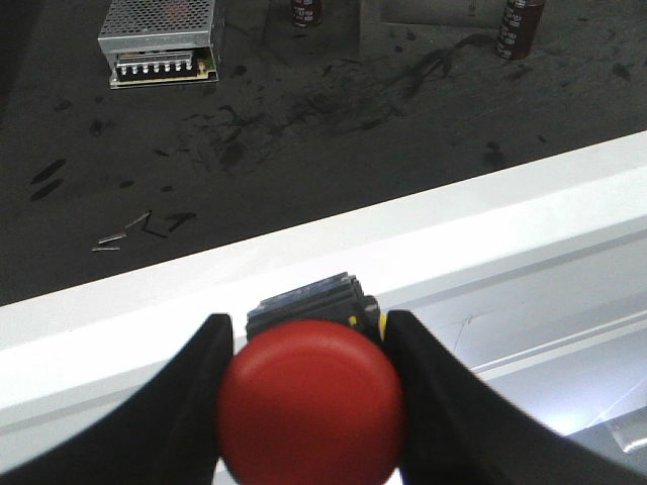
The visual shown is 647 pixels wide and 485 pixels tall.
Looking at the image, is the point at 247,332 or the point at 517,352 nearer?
the point at 247,332

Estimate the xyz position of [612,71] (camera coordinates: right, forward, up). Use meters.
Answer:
(0.251, 0.422, 0.125)

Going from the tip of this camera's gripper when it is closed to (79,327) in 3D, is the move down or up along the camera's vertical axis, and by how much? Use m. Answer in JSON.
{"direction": "down", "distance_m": 0.027}

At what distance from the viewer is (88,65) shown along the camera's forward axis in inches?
18.71

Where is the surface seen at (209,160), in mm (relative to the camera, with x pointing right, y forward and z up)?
(-78, 383, 46)

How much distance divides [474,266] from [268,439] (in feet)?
0.78

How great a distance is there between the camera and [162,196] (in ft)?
1.19

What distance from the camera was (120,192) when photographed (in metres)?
0.37

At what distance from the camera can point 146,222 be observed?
1.138 feet

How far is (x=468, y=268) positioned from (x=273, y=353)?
231mm

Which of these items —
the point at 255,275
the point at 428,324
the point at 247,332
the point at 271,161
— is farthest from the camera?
the point at 271,161

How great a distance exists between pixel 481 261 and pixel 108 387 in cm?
22.1

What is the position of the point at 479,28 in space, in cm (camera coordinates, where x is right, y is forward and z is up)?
(15.8, 47.5, 18.1)

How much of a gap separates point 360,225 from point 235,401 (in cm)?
22.0

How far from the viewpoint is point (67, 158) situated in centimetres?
39.5

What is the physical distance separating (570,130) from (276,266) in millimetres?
252

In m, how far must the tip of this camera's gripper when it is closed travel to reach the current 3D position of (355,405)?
0.03

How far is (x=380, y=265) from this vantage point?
0.957ft

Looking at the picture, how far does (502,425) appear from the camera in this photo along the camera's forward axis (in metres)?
0.07

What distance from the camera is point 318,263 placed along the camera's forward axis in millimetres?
290

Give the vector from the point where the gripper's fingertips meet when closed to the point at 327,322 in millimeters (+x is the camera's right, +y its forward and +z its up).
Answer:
(3, -18, 9)

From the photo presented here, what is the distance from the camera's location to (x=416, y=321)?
0.11 metres

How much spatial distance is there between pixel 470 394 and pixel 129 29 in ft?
1.45

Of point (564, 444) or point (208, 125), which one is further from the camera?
point (208, 125)

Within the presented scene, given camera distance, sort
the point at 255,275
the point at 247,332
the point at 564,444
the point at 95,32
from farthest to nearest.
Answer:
1. the point at 95,32
2. the point at 255,275
3. the point at 247,332
4. the point at 564,444

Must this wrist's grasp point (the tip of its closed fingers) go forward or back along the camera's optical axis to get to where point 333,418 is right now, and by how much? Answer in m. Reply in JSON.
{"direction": "back", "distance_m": 0.032}

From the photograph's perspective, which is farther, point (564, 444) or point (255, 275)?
point (255, 275)
